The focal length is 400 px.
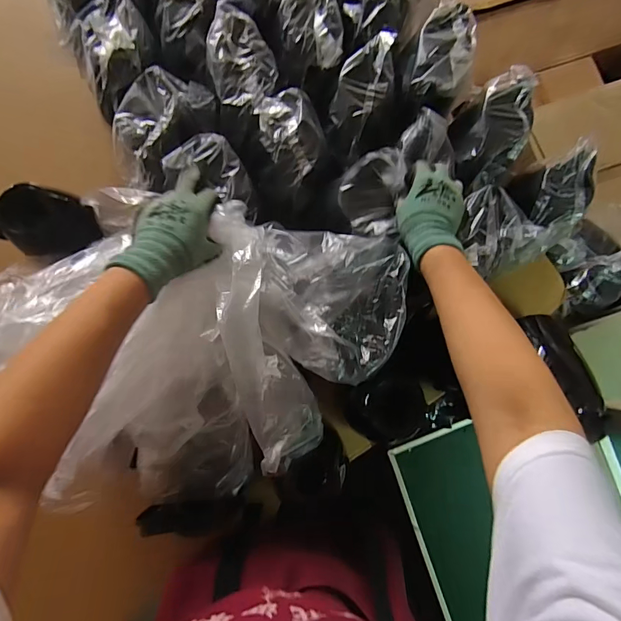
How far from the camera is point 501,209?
576 millimetres

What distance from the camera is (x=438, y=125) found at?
576 millimetres

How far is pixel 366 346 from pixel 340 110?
353 mm

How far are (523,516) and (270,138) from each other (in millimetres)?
517

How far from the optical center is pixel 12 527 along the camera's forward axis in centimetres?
27.3

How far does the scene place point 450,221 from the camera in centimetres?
48.3

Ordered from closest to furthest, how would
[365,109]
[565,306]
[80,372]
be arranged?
1. [80,372]
2. [365,109]
3. [565,306]

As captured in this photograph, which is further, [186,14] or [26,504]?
[186,14]

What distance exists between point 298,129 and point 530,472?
0.499 meters

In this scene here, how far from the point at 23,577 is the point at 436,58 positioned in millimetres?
1140

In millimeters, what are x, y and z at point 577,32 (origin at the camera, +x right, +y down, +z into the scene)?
(847, -881, 1276)

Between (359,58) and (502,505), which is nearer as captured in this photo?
(502,505)

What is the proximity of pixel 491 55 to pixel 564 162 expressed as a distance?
102.4cm

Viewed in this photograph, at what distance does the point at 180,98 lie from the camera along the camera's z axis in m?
0.574

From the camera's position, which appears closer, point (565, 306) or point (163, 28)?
point (163, 28)

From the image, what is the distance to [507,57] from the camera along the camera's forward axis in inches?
52.91

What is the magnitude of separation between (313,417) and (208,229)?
24.8cm

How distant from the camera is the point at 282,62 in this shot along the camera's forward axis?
62.0 cm

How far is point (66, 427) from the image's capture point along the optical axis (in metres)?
0.331

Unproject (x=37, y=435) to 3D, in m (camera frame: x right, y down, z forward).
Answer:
(-0.205, 0.094, 0.303)

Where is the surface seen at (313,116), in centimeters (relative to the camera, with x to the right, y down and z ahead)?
(0.5, -28.4, 58.8)

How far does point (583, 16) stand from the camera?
125.0 centimetres

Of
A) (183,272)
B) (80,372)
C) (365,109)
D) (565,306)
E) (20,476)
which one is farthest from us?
(565,306)
